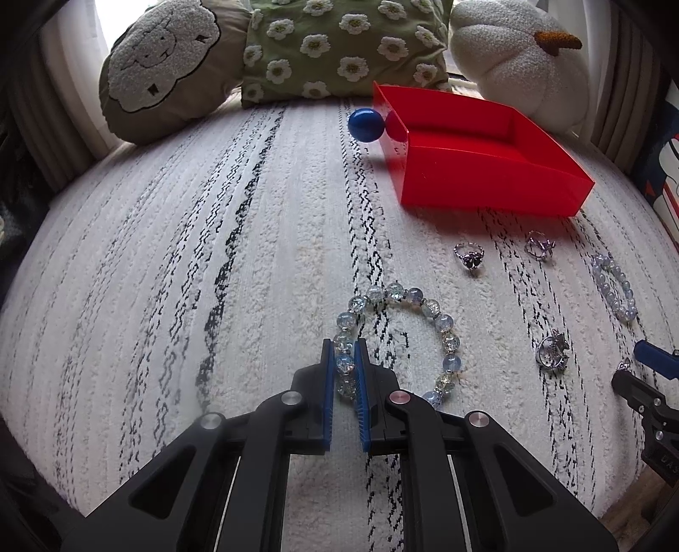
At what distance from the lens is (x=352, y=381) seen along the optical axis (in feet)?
0.398

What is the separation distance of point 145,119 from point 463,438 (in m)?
0.562

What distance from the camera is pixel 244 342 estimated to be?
0.447 feet

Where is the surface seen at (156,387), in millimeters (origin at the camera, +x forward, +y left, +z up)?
(120, 110, -64)

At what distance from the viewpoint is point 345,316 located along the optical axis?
5.50 inches

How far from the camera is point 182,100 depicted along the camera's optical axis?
0.306 metres

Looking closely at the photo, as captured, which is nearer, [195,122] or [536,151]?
[536,151]

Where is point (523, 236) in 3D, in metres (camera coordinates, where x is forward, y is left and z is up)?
(0.173, -0.152, 0.037)

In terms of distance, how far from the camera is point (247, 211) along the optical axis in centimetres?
19.9

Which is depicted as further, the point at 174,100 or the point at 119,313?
the point at 174,100

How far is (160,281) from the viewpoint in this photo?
6.46 inches

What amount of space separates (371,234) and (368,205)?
3.2 centimetres

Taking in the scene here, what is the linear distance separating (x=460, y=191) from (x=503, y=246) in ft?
0.173

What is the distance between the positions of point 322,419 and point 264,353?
0.229 ft

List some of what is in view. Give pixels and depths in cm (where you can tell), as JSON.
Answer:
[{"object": "red box", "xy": [487, 183], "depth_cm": 16.4}, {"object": "blue ball", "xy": [366, 125], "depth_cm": 20.2}, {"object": "sheep pillow", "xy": [165, 69]}, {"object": "clear-and-blue beaded bracelet", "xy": [442, 325]}, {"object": "green flowered pillow", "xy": [340, 46]}, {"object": "white plush", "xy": [518, 59]}]

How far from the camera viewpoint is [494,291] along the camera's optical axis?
147 millimetres

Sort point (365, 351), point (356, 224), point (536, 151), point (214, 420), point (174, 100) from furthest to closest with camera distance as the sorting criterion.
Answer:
1. point (174, 100)
2. point (536, 151)
3. point (356, 224)
4. point (365, 351)
5. point (214, 420)

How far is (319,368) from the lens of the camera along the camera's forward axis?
0.099 m
